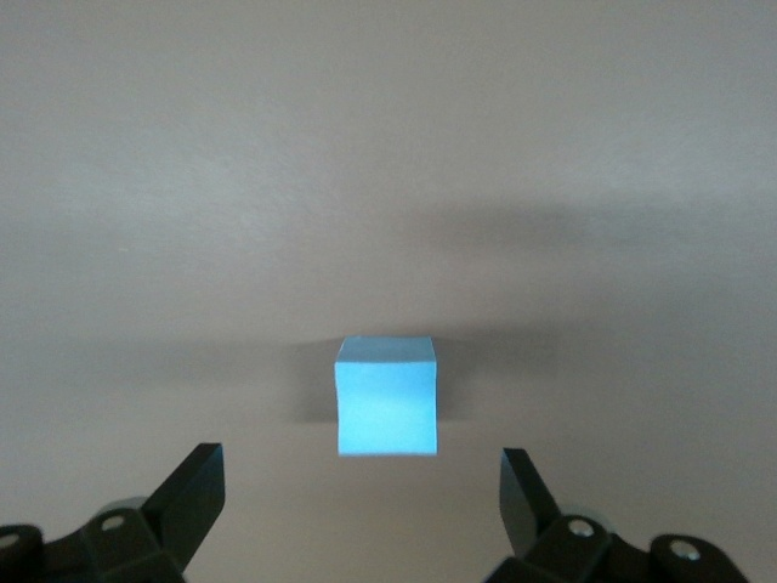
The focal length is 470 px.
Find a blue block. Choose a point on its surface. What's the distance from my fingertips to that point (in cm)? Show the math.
Where the fingertips would meet: pixel (362, 474), depth ≈ 16.4 cm
Blue block: pixel (385, 397), depth ≈ 28.1 cm
Ahead = object depth - fingertip depth = 28.1 - 16.4 = 11.7 cm
Right of the fingertips ≈ 0.6 cm
Down from the fingertips ≈ -0.2 cm
Distance = sqrt(ahead^2 + right^2 + down^2) = sqrt(11.7^2 + 0.6^2 + (-0.2)^2) = 11.7 cm
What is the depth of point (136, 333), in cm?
33.4
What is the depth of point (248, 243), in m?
0.324
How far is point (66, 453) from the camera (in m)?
0.349
